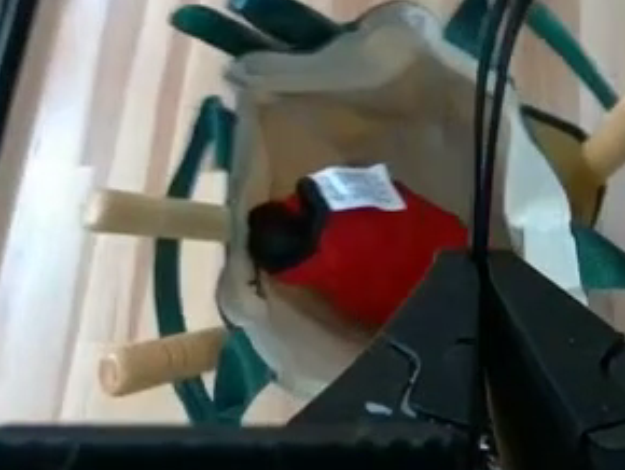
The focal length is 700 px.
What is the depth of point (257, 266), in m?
0.297
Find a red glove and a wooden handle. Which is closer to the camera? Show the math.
Red glove: at (356, 253), depth ≈ 28.9 cm
Wooden handle: at (151, 363), depth ≈ 24.8 cm
Compare the depths: 24.8 < 28.9
Closer to the camera: wooden handle
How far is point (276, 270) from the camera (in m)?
0.295
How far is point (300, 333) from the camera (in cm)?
29.3
